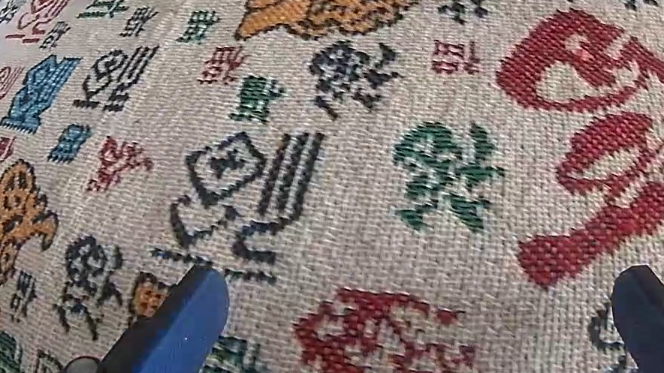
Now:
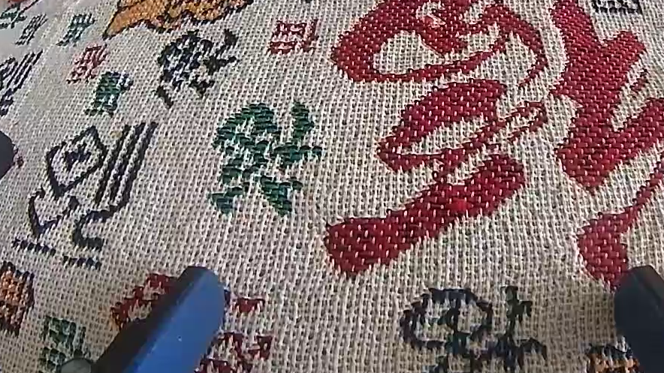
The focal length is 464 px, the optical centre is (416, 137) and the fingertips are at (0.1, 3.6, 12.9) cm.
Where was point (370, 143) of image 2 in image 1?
[548, 167]
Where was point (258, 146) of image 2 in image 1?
[441, 165]
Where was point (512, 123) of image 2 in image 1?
[660, 154]
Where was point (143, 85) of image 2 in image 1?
[297, 93]
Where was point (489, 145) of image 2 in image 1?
[645, 173]
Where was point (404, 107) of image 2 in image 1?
[572, 135]
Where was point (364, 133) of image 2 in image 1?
[542, 158]
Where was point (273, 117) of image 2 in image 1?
[451, 137]
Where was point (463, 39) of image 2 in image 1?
[611, 73]
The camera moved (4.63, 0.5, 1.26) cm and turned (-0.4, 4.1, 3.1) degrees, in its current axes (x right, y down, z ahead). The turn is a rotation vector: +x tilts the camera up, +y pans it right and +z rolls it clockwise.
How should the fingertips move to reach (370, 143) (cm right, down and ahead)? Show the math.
Same point in image 1: (548, 167)
Lens distortion: small
Without the rotation = (548, 167) rotated by (0.4, -4.1, -3.1) degrees = (514, 157)
Shift in x = 514 - 370 = 144 px
Pixels from centre = 514 - 416 = 98 px
Depth = (focal length · move right - pixels from centre · move ahead) / shift = (464 · 4.63 - 98 · 1.26) / 144 = (2148.32 - 123.48) / 144 = 2024.84 / 144 = 14.1 cm
Right of the camera = (x - centre x) · depth / focal length = (370 - 416) · 14.1 / 464 = -1.4 cm
Down from the camera = (y - centre y) · depth / focal length = (143 - 137) · 14.1 / 464 = 0.2 cm
From the fingertips = (right, down, depth) - fingertips = (-1.4, 0.2, 14.1) - (0.1, 3.6, 12.9) = (-1.5, -3.4, 1.2) cm
Would closing now pinch that exact spot? no
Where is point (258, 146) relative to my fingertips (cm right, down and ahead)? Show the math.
Same point in image 1: (441, 165)
Lens distortion: small
Without the rotation = (441, 165) rotated by (0.4, -4.1, -3.1) degrees = (409, 161)
Shift in x = 409 - 258 = 151 px
Pixels from centre = 409 - 416 = -7 px
Depth = (focal length · move right - pixels from centre · move ahead) / shift = (464 · 4.63 - (-7) · 1.26) / 151 = (2148.32 - (-8.82)) / 151 = 2157.14 / 151 = 14.3 cm
Right of the camera ≈ -5.1 cm
Down from the camera ≈ 0.3 cm
From the fingertips = (right, down, depth) - fingertips = (-5.1, 0.3, 14.3) - (0.1, 3.6, 12.9) = (-5.2, -3.3, 1.4) cm
Would closing now pinch that exact spot? no
